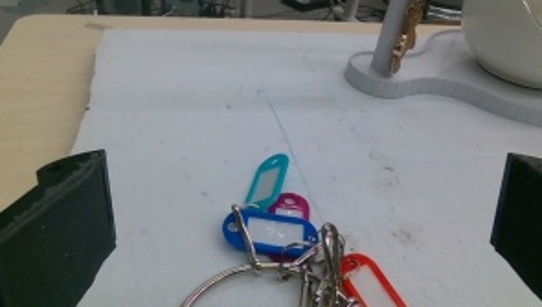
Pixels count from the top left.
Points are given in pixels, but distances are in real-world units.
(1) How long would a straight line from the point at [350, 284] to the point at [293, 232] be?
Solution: 37 millimetres
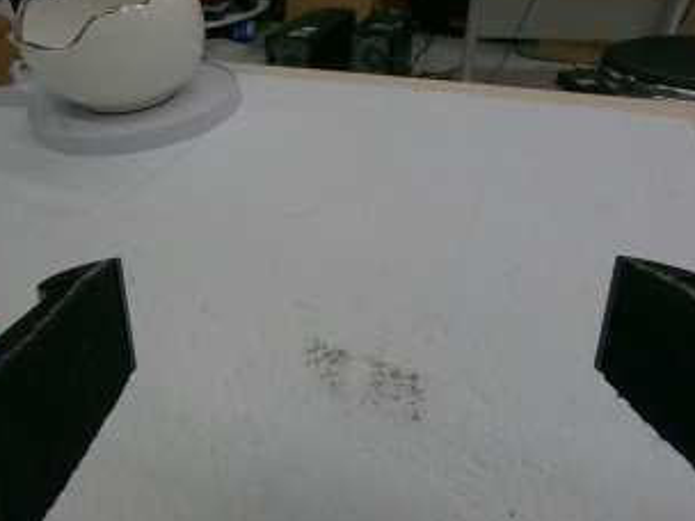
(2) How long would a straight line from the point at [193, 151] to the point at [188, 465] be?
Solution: 235 millimetres
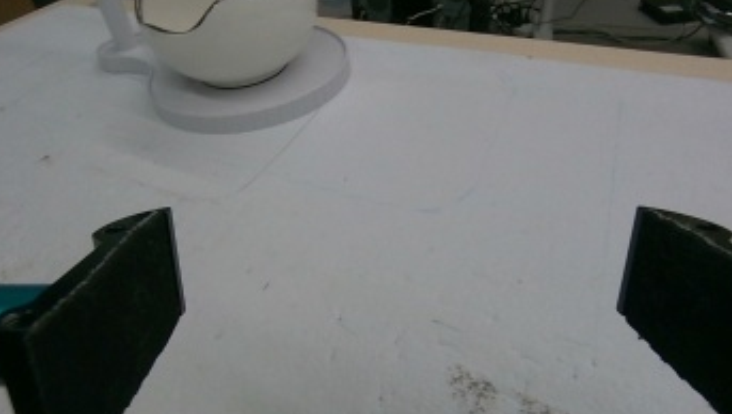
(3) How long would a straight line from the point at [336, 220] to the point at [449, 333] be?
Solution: 91 millimetres
